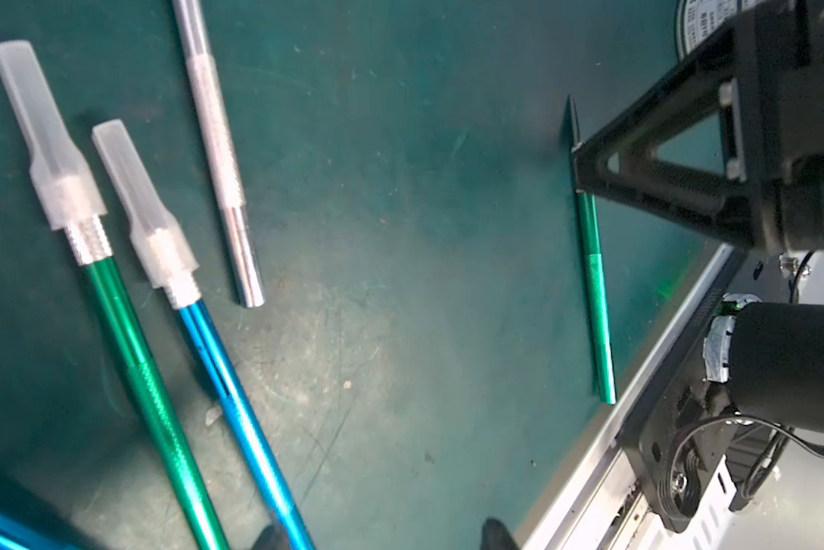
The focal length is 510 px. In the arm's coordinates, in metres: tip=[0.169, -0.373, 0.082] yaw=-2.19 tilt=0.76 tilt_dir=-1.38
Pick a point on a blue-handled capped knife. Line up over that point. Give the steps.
Blue-handled capped knife: pixel (239, 426)
Where the gripper would land: (265, 428)
Offset right in the image ~ -0.008 m
Offset up in the image ~ 0.002 m
Image right, in the arm's axes = (cos(yaw), sin(yaw)) = (cos(-2.19), sin(-2.19)) = (-0.580, -0.814)
Image up, in the arm's axes = (-sin(yaw), cos(yaw)) = (0.814, -0.580)
Move = offset right * image right + offset up * image up = -0.008 * (-0.580, -0.814) + 0.002 * (0.814, -0.580) = (0.006, 0.005) m
Target = tip + move = (0.169, -0.373) + (0.006, 0.005) = (0.175, -0.368) m
Length of the move = sqrt(0.006**2 + 0.005**2) = 0.008 m
Already lined up (within 0.02 m)? 0.008 < 0.02, so yes
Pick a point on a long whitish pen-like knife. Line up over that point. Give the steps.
Long whitish pen-like knife: pixel (190, 24)
Where the gripper would land: (265, 428)
Offset right in the image ~ -0.024 m
Offset up in the image ~ 0.106 m
Image right, in the arm's axes = (cos(yaw), sin(yaw)) = (cos(-2.19), sin(-2.19)) = (-0.580, -0.814)
Image up, in the arm's axes = (-sin(yaw), cos(yaw)) = (0.814, -0.580)
Move = offset right * image right + offset up * image up = -0.024 * (-0.580, -0.814) + 0.106 * (0.814, -0.580) = (0.100, -0.042) m
Target = tip + move = (0.169, -0.373) + (0.100, -0.042) = (0.269, -0.415) m
Length of the move = sqrt(0.100**2 + (-0.042)**2) = 0.108 m
Already lined up (within 0.02 m)? 0.108 >= 0.02, so no
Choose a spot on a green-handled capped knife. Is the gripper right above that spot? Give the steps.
Green-handled capped knife: pixel (137, 373)
Where the gripper would land: (265, 428)
Offset right in the image ~ -0.034 m
Offset up in the image ~ 0.019 m
Image right, in the arm's axes = (cos(yaw), sin(yaw)) = (cos(-2.19), sin(-2.19)) = (-0.580, -0.814)
Image up, in the arm's axes = (-sin(yaw), cos(yaw)) = (0.814, -0.580)
Move = offset right * image right + offset up * image up = -0.034 * (-0.580, -0.814) + 0.019 * (0.814, -0.580) = (0.035, 0.017) m
Target = tip + move = (0.169, -0.373) + (0.035, 0.017) = (0.204, -0.356) m
Length of the move = sqrt(0.035**2 + 0.017**2) = 0.039 m
Lined up (within 0.02 m)? 0.039 >= 0.02, so no
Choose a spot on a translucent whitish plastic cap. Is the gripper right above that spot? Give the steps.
Translucent whitish plastic cap: pixel (50, 145)
Where the gripper would land: (265, 428)
Offset right in the image ~ -0.055 m
Offset up in the image ~ 0.072 m
Image right, in the arm's axes = (cos(yaw), sin(yaw)) = (cos(-2.19), sin(-2.19)) = (-0.580, -0.814)
Image up, in the arm's axes = (-sin(yaw), cos(yaw)) = (0.814, -0.580)
Move = offset right * image right + offset up * image up = -0.055 * (-0.580, -0.814) + 0.072 * (0.814, -0.580) = (0.091, 0.003) m
Target = tip + move = (0.169, -0.373) + (0.091, 0.003) = (0.260, -0.370) m
Length of the move = sqrt(0.091**2 + 0.003**2) = 0.091 m
Lined up (within 0.02 m)? 0.091 >= 0.02, so no
